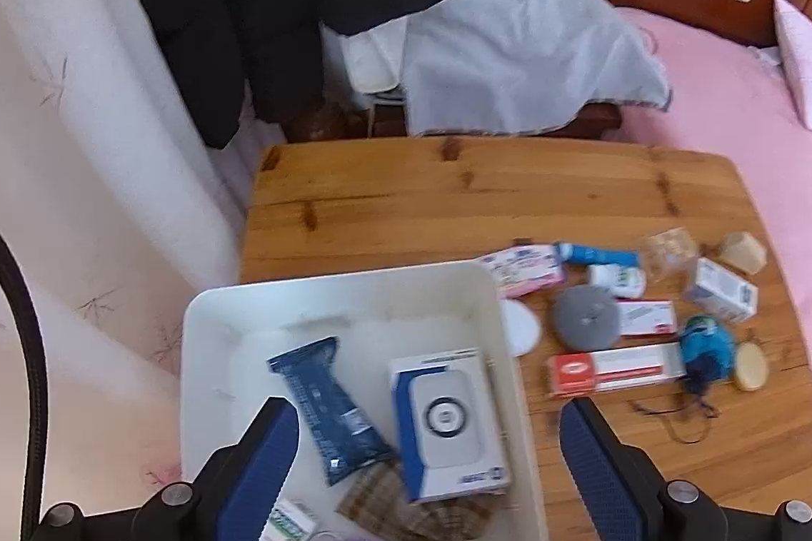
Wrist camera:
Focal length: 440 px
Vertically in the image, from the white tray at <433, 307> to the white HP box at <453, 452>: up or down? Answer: down
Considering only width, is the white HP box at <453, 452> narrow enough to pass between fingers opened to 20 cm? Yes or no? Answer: yes
